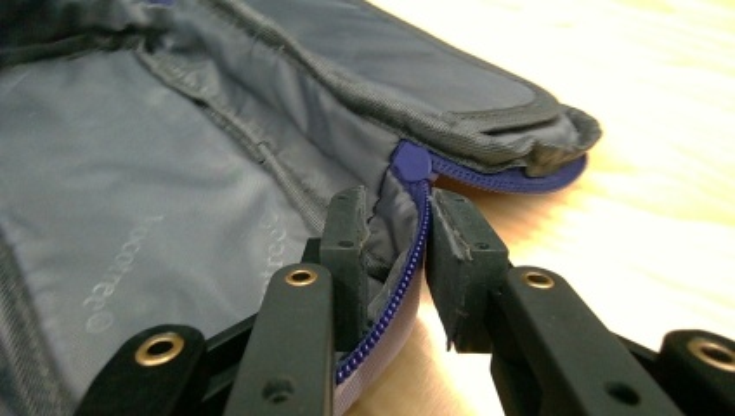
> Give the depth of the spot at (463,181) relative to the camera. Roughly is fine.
About 110 millimeters.
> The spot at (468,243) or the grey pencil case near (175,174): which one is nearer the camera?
The spot at (468,243).
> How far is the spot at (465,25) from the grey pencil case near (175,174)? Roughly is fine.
About 186 millimeters.
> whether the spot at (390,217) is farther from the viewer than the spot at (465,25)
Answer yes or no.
No.
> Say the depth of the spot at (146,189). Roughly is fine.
About 134 millimeters.
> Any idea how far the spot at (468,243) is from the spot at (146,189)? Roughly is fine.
About 117 millimeters.
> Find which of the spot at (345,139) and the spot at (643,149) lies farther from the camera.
The spot at (643,149).
